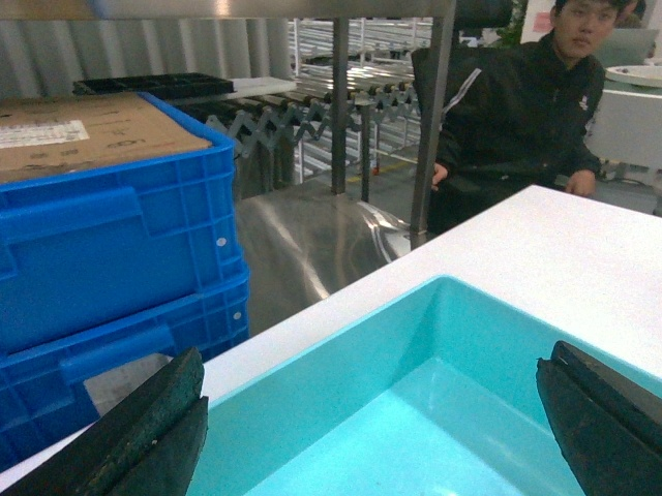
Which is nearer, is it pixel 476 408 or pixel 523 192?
pixel 476 408

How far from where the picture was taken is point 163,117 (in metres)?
0.573

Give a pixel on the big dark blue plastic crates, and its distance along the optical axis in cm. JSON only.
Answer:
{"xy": [115, 249], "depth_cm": 39.7}

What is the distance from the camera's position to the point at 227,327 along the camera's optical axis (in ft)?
1.675

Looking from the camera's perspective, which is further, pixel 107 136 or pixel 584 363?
pixel 107 136

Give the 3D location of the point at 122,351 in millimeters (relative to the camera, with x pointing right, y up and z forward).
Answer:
(-224, -95, 427)

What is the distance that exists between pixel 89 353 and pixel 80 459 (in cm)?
40.8

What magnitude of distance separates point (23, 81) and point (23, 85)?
0.014m

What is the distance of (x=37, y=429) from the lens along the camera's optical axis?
42.6cm

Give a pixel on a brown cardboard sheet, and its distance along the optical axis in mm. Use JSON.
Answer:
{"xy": [84, 135], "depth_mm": 494}

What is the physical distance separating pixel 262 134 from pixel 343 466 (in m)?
1.353

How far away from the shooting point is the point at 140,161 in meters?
0.380

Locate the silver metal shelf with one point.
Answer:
(317, 87)

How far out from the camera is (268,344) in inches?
18.47

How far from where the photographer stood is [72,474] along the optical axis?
0.062 meters

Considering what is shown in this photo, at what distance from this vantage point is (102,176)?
360 mm

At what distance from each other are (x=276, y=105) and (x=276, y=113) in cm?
3.2

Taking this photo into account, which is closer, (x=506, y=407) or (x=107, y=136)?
(x=506, y=407)

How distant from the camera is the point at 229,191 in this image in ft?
1.470

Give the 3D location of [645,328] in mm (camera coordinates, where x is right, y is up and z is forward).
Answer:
(366, -82, 498)
